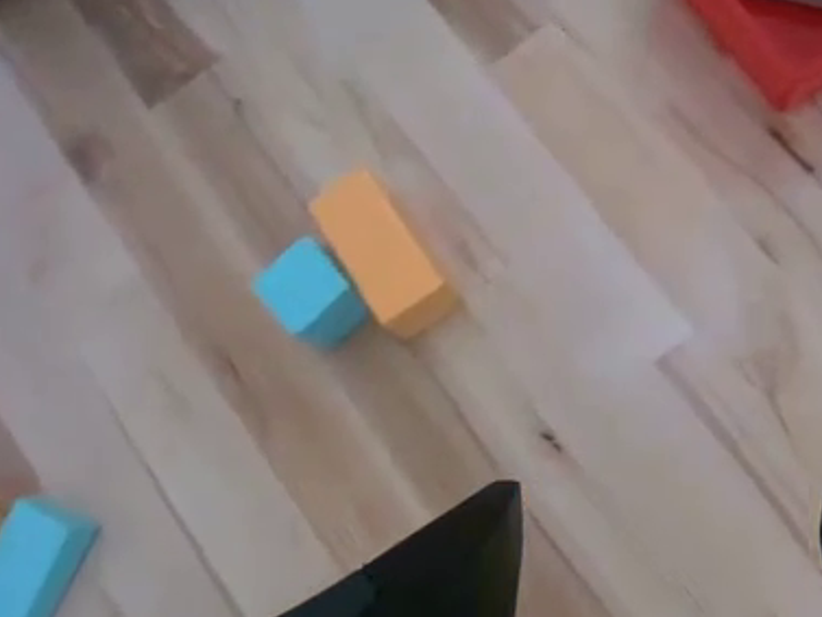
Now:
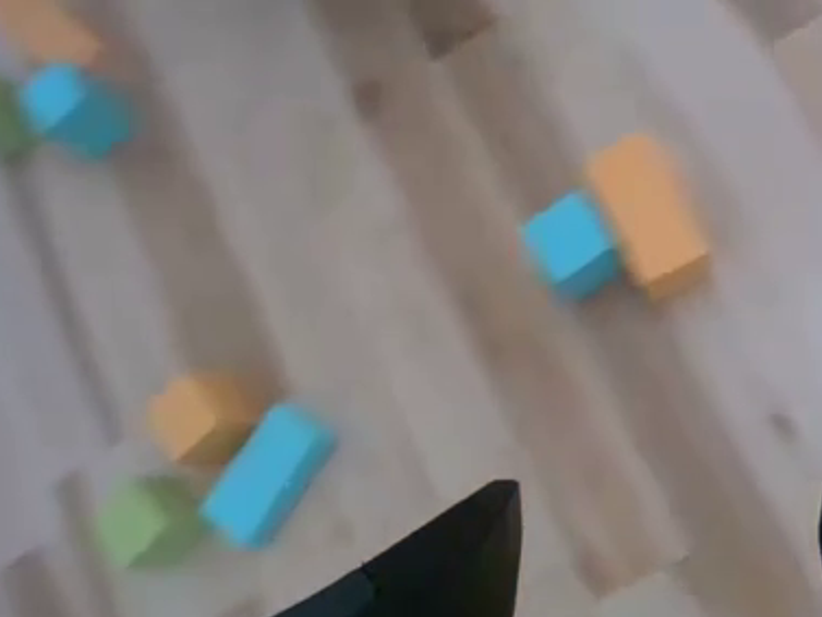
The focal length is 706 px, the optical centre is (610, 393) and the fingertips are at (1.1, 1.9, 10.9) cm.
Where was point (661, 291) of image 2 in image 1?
[412, 325]
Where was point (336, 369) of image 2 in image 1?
[87, 452]
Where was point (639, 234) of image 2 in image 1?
[373, 273]
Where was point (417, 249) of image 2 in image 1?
[158, 312]
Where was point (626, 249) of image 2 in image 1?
[362, 289]
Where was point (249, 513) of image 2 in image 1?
out of view
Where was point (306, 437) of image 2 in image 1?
[60, 530]
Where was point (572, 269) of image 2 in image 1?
[311, 316]
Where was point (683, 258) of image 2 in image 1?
[423, 291]
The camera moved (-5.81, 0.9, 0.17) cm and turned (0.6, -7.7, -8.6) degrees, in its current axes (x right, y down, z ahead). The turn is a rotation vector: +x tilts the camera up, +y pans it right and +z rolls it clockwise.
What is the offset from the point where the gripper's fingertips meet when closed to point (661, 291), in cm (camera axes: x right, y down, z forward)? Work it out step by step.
Same point in image 1: (412, 325)
Lens distortion: small
With the camera's turn undone = (412, 325) rotated by (-0.6, 7.7, 8.6) degrees = (522, 313)
Parallax in x = 522 − 661 = -139 px
Pixels from centre = 522 − 610 = -88 px
Depth = (focal length × move right − pixels from centre × move ahead) / parallax = (706 × (-5.81) − (-88) × 0.17) / (-139) = (-4101.86 − (-14.96)) / (-139) = -4086.9 / (-139) = 29.4 cm
Right of the camera = (x − centre x) × depth / focal length = (661 − 610) × 29.4 / 706 = 2.1 cm
Down from the camera = (y − centre y) × depth / focal length = (291 − 393) × 29.4 / 706 = -4.2 cm
From the fingertips = (right, down, depth) − fingertips = (2.1, -4.2, 29.4) − (1.1, 1.9, 10.9) = (1.0, -6.1, 18.5) cm
Is that point where the fingertips would close? no
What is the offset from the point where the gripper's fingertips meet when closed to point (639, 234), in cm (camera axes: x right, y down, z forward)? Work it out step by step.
Same point in image 1: (373, 273)
Lens distortion: small
With the camera's turn undone = (373, 273) rotated by (-0.6, 7.7, 8.6) degrees = (494, 258)
Parallax in x = 494 − 639 = -145 px
Pixels from centre = 494 − 610 = -116 px
Depth = (focal length × move right − pixels from centre × move ahead) / parallax = (706 × (-5.81) − (-116) × 0.17) / (-145) = (-4101.86 − (-19.72)) / (-145) = -4082.14 / (-145) = 28.2 cm
Right of the camera = (x − centre x) × depth / focal length = (639 − 610) × 28.2 / 706 = 1.2 cm
Down from the camera = (y − centre y) × depth / focal length = (234 − 393) × 28.2 / 706 = -6.4 cm
From the fingertips = (right, down, depth) − fingertips = (1.2, -6.4, 28.2) − (1.1, 1.9, 10.9) = (0.1, -8.3, 17.3) cm
Is that point where the fingertips would close? no
